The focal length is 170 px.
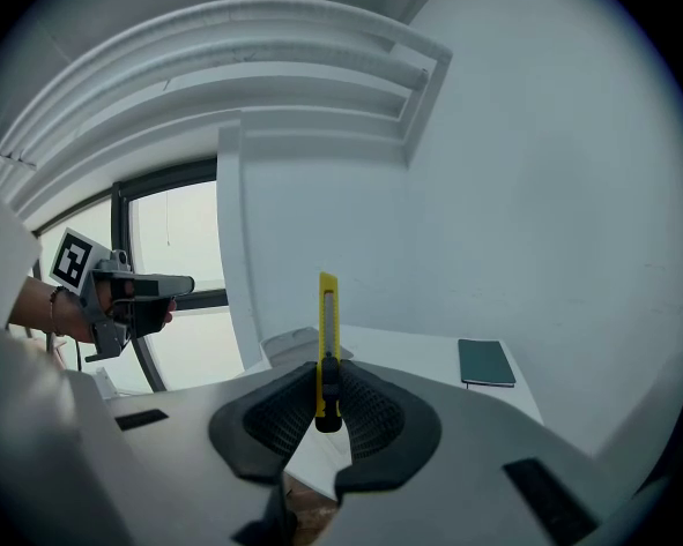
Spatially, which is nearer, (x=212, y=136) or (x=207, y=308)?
(x=212, y=136)

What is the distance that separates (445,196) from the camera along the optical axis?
0.733 meters

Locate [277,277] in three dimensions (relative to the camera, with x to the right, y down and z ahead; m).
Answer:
(-0.303, 0.022, 0.800)

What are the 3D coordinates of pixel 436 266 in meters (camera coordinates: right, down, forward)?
(0.496, -0.037, 0.857)

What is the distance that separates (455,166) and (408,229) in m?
0.421

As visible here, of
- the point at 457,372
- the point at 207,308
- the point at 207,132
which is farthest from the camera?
the point at 207,308

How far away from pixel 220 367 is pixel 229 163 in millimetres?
1307

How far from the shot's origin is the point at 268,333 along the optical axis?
80.6 cm

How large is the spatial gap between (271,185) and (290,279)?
1.537ft

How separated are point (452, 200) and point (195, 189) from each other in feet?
4.716

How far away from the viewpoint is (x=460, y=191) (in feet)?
2.125

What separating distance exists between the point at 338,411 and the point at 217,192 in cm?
89.6

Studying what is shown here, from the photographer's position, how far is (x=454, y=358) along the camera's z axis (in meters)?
0.467

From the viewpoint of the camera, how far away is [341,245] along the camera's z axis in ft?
2.875

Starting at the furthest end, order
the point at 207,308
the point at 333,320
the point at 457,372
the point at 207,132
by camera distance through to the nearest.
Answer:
the point at 207,308
the point at 207,132
the point at 457,372
the point at 333,320

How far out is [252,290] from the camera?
762 millimetres

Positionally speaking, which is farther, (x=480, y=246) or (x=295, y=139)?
(x=295, y=139)

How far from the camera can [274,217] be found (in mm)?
768

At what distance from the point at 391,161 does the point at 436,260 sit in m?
0.626

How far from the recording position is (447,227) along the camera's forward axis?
75.4cm

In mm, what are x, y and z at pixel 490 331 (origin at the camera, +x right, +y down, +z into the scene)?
(611, 237, 574)

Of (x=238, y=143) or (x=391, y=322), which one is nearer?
(x=238, y=143)

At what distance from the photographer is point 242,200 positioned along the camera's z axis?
2.289 feet
